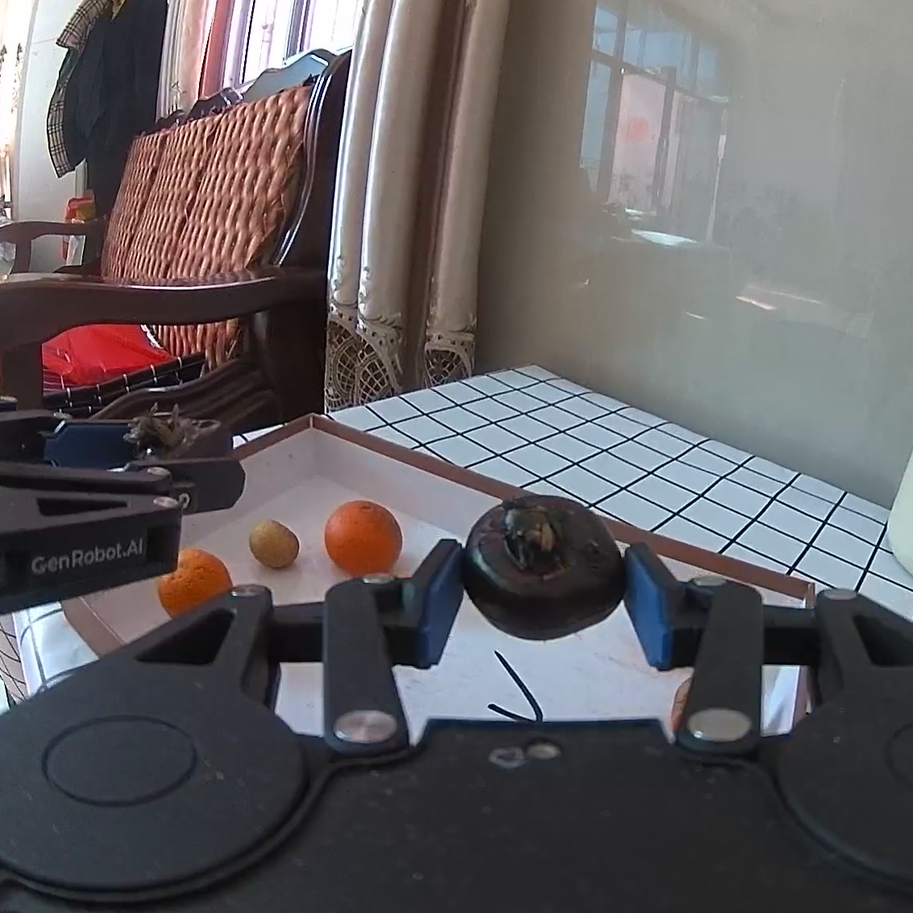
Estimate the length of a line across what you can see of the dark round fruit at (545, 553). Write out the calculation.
Actual span ~ 3.4 cm
Edge pixels: (545, 495), (545, 639)
Apparent span = 639 - 495 = 144 px
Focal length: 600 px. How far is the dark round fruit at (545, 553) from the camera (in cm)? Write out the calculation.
Distance from the camera = focal length * actual span / apparent span = 600 * 3.4 / 144 = 14.2 cm
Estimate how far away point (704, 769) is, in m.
0.051
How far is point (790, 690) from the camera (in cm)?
21.6
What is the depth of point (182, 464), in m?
0.169
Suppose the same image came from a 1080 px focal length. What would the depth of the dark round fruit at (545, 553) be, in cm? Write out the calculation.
Distance from the camera = focal length * actual span / apparent span = 1080 * 3.4 / 144 = 25.5 cm
